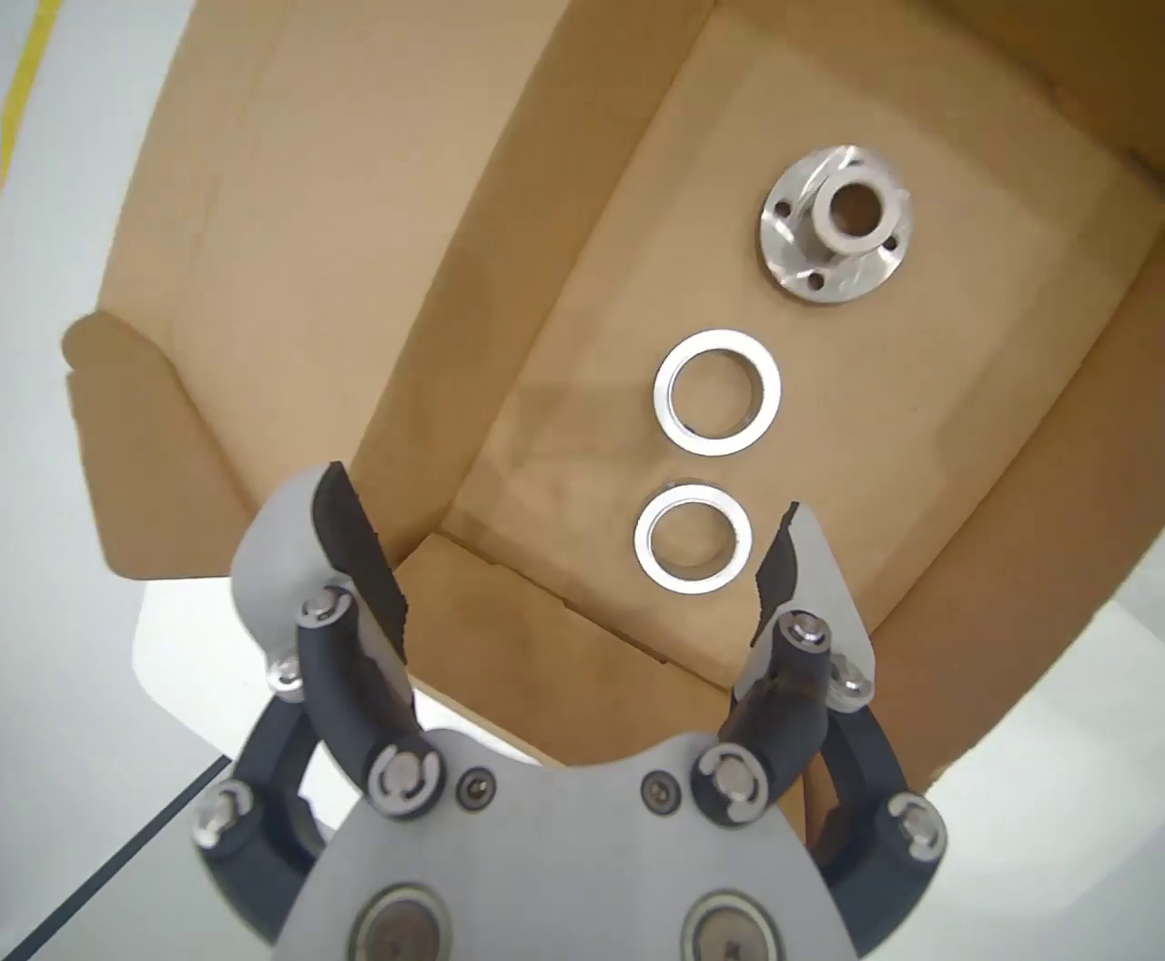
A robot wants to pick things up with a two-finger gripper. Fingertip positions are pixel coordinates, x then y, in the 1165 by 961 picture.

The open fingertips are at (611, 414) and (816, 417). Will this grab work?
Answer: Yes

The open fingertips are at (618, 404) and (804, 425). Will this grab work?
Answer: Yes

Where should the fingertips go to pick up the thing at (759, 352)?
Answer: [[644, 440], [779, 339]]

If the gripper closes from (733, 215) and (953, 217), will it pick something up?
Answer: Yes

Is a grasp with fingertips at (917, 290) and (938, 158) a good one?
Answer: No

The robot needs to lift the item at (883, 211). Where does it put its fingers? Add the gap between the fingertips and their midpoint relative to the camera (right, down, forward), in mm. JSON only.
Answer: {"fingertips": [[781, 177], [898, 268]], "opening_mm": 54, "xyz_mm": [100, -97, 154]}

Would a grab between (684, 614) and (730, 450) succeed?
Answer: No

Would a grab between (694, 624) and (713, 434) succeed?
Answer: No

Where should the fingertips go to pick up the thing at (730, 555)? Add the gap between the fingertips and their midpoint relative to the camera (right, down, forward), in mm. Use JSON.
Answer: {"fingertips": [[614, 557], [768, 508]], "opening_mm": 72, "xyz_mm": [55, 22, 197]}

